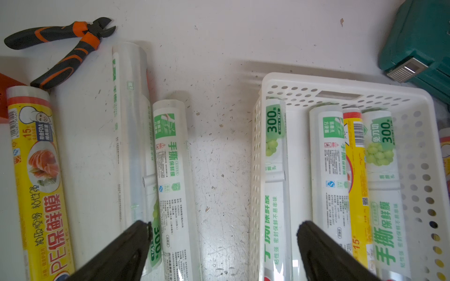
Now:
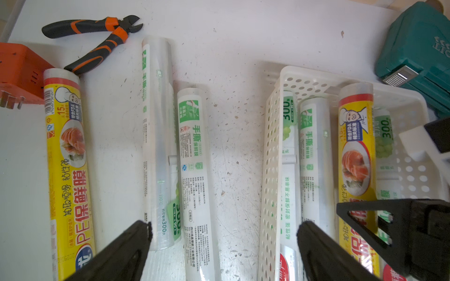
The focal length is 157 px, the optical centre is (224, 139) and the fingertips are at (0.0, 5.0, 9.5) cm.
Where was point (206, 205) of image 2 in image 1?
[184, 229]
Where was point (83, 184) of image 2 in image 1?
[56, 209]
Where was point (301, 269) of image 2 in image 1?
out of view
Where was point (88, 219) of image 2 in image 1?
[64, 245]
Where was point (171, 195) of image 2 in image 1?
[147, 219]
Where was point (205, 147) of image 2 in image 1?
[183, 165]
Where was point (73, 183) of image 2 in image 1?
[44, 210]
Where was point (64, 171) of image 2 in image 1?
[33, 198]
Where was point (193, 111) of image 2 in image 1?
[168, 126]
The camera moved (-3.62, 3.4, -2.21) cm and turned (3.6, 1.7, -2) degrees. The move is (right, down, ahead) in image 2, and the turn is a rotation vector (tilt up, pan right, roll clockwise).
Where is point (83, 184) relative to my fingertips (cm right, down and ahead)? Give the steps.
In image 1: (56, 209)
Lens distortion: small
With the camera's turn undone = (56, 209) rotated by (-3.6, -1.7, 2) degrees = (38, 217)
Shift in x = 38 - 83 = -45 px
Pixels from centre = 38 - 224 = -186 px
Depth = (focal length * move right - pixels from centre * move ahead) / shift = (157 * (-3.62) - (-186) * (-2.21)) / (-45) = (-568.34 - 411.06) / (-45) = -979.4 / (-45) = 21.8 cm
Right of the camera ~ -19.6 cm
Down from the camera ~ 5.8 cm
Offset = (right, down, depth) - fingertips = (-19.6, 5.8, 21.8) - (0.0, 5.0, 9.5) = (-19.6, 0.8, 12.3) cm
Would the fingertips close on that exact spot? no
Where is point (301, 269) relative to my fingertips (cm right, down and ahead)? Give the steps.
In image 1: out of view, so can't triangulate
Estimated depth ~ 22.2 cm
Right of the camera ~ 10.9 cm
Down from the camera ~ 17.2 cm
Offset = (right, down, depth) - fingertips = (10.9, 17.2, 22.2) - (0.0, 5.0, 9.5) = (10.9, 12.2, 12.7) cm
Would the fingertips close on that exact spot? no
